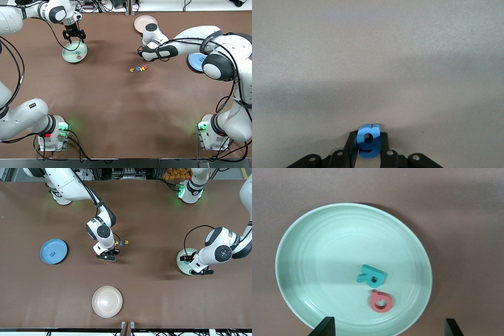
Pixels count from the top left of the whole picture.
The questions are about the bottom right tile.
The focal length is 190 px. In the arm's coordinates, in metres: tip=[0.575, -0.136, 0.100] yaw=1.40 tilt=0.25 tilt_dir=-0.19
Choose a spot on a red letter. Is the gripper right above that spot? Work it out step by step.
Red letter: pixel (380, 301)
Spot straight below the gripper: (394, 278)
Gap right in the image ≈ -0.022 m
Gap up in the image ≈ -0.037 m
Image right, in the arm's axes = (cos(yaw), sin(yaw)) = (cos(1.40), sin(1.40)) = (0.170, 0.985)
Image up, in the arm's axes = (-sin(yaw), cos(yaw)) = (-0.985, 0.170)
Move = gap right × image right + gap up × image up = -0.022 × (0.170, 0.985) + (-0.037) × (-0.985, 0.170) = (0.033, -0.028) m
New position = tip + move = (0.575, -0.136) + (0.033, -0.028) = (0.608, -0.164) m
Length of the move = √(0.033² + (-0.028)²) = 0.043 m
Lined up (within 0.02 m)? 0.043 ≥ 0.02, so no
